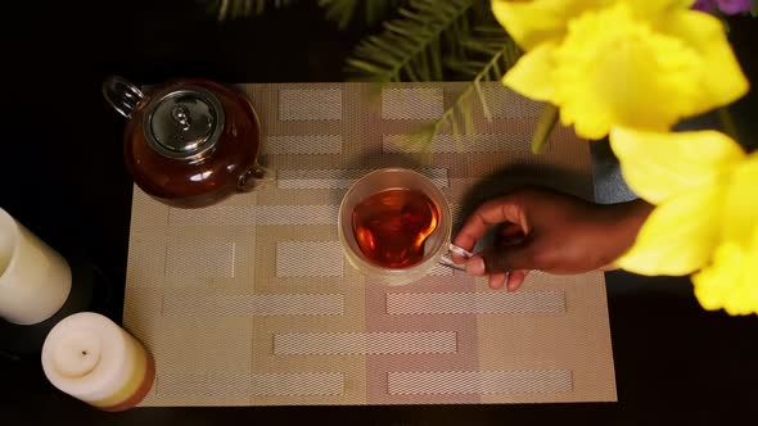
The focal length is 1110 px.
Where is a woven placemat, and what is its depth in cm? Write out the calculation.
Position in the image: (332, 318)
Edges: (127, 276), (601, 276)
Span in pixels = 601 − 127 = 474 px
Real span ≈ 44.1 cm
Depth = focal length × real span / span in pixels = 1110 × 44.1 / 474 = 103.3 cm
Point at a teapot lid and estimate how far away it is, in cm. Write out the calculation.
Position in the image: (184, 122)
Edges: (145, 136), (222, 108)
Span in pixels = √((222 − 145)² + (136 − 108)²) = 82 px
Real span ≈ 6.9 cm
Depth = focal length × real span / span in pixels = 1110 × 6.9 / 82 = 93.4 cm
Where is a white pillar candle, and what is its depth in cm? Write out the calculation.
Position in the image: (98, 362)
Edges: (48, 335), (149, 390)
Span in pixels = √((149 − 48)² + (390 − 335)²) = 115 px
Real span ≈ 9.9 cm
Depth = focal length × real span / span in pixels = 1110 × 9.9 / 115 = 95.6 cm
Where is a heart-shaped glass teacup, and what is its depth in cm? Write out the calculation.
Position in the image: (429, 239)
Edges: (364, 176), (425, 273)
Span in pixels = √((425 − 364)² + (273 − 176)²) = 115 px
Real span ≈ 10.4 cm
Depth = focal length × real span / span in pixels = 1110 × 10.4 / 115 = 100.4 cm
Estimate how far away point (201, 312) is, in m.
1.032
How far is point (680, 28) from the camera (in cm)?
66.4
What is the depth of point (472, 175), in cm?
105.9
